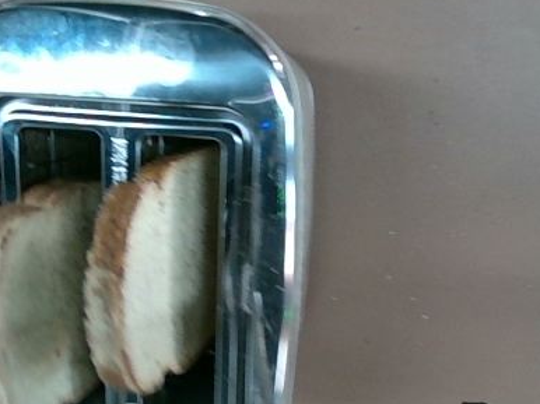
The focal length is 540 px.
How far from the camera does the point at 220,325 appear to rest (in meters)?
0.254

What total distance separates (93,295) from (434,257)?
11.18 inches

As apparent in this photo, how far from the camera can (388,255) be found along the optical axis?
423 mm

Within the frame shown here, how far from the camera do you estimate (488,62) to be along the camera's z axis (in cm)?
38.8

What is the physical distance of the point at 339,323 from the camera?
43.8cm

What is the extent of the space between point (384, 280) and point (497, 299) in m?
0.095

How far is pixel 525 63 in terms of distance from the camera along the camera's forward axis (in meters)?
0.385

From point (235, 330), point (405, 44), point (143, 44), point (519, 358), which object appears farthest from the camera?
point (519, 358)

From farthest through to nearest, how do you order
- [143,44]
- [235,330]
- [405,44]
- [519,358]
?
[519,358] → [405,44] → [235,330] → [143,44]

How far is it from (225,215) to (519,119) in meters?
0.265

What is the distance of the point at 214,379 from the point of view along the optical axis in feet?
0.900

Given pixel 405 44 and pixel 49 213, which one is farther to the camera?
pixel 405 44

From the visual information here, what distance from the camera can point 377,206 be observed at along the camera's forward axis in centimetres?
41.7

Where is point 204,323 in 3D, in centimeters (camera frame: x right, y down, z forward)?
(-3.3, 6.2, 28.2)

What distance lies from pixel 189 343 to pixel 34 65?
0.142 metres

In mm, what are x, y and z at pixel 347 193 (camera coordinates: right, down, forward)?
(61, -6, 417)

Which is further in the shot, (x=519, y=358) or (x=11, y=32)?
(x=519, y=358)

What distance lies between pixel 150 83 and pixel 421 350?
31.8cm

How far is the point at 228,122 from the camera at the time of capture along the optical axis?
234 mm

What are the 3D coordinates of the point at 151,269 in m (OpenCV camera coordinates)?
(-0.048, 0.028, 0.232)

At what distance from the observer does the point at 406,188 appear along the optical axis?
41.2cm

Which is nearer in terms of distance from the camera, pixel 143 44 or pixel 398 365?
pixel 143 44

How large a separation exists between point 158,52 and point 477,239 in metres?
0.293
